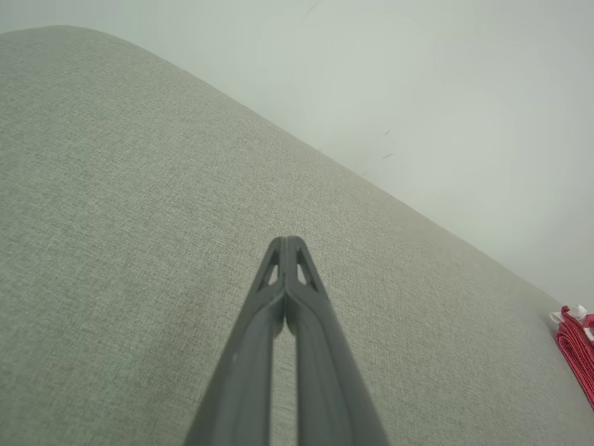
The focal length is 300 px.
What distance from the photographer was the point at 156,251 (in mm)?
169

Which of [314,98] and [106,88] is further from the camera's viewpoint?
[314,98]

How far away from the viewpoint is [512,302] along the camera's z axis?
15.52 inches

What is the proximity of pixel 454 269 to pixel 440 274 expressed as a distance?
0.045 m

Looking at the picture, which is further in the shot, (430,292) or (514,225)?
(514,225)

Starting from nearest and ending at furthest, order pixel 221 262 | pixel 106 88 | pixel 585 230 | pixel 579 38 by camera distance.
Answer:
pixel 221 262, pixel 106 88, pixel 579 38, pixel 585 230

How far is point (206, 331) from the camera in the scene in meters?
0.158

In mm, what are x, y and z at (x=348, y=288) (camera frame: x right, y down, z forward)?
(38, 50, 231)

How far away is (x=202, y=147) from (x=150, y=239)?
10.9 centimetres

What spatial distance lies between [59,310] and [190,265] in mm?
66

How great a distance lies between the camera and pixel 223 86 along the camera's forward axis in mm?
520

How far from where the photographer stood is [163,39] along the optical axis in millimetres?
477

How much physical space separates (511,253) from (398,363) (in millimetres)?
654

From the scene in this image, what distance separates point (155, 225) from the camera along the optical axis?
0.180 meters

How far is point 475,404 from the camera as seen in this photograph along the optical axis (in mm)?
229

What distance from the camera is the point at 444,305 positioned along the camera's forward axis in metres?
0.289

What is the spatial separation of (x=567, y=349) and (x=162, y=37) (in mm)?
736

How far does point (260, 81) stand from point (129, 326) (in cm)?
47.6

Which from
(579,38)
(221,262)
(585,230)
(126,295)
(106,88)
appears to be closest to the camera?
(126,295)

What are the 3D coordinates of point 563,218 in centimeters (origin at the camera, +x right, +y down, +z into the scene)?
(56.3, -1.0, 64.6)

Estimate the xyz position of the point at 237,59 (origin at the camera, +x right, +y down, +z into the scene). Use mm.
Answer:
(-100, -277, 493)

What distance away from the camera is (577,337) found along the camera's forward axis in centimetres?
37.7

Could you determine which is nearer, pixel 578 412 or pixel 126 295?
pixel 126 295
